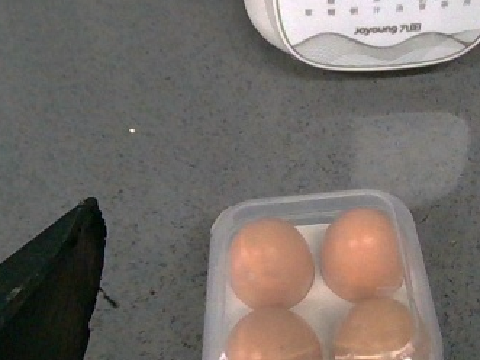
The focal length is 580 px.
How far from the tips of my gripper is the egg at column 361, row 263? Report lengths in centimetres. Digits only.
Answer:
16.7
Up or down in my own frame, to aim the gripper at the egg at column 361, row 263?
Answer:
down
